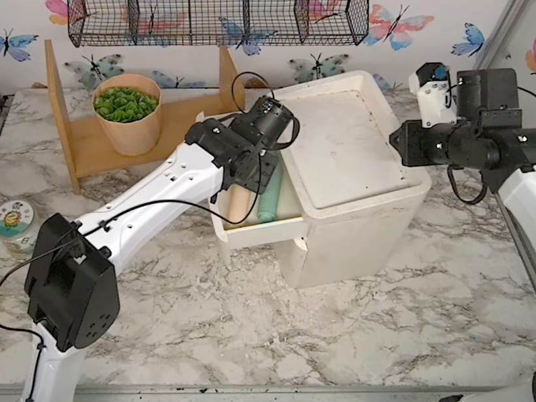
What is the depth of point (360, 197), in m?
0.752
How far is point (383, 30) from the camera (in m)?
1.139
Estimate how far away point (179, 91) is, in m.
1.262
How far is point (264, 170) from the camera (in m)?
0.781
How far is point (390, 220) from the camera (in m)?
0.763
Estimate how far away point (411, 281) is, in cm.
93.7
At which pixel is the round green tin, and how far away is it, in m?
(12, 218), 0.924 m
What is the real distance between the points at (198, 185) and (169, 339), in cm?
41.5
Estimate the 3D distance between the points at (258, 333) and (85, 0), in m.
0.726
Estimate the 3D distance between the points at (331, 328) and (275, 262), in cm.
15.4
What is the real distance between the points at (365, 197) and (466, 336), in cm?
35.8
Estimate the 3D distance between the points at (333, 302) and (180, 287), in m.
0.283
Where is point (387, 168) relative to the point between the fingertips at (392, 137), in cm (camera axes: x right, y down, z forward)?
-1.4, 5.0, -1.5
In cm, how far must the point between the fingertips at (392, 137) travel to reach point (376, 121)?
5.7
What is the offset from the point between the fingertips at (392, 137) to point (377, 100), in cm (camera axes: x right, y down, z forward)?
-1.0, -6.4, 4.3
